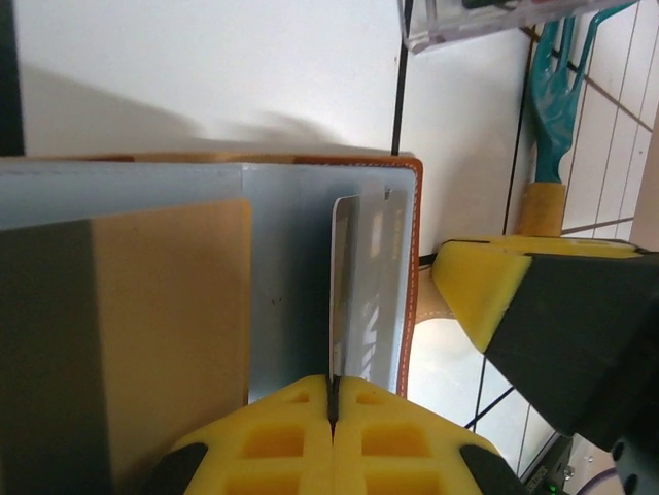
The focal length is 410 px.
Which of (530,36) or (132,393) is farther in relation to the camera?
(530,36)

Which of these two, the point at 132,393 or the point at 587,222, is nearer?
the point at 132,393

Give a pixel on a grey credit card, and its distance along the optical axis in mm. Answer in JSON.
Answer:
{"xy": [370, 289], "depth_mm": 116}

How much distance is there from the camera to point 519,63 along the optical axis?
0.18 m

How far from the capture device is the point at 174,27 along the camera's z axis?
76mm

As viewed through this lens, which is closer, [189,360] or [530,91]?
[189,360]

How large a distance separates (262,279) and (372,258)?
3.7 centimetres

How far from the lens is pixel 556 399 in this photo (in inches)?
4.88

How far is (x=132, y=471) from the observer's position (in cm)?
6.1

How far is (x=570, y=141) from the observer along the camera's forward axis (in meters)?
0.22

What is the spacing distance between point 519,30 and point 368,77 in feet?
0.35

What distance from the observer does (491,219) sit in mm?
193

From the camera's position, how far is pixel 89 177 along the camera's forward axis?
0.06 metres

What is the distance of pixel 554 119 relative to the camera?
7.96 inches

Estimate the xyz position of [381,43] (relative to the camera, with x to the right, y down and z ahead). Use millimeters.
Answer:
(16, -60, 118)

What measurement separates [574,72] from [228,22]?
233mm

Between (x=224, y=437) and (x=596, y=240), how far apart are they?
0.16m

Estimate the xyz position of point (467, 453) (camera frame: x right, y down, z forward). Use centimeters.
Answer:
(2.1, 3.0, 6.0)
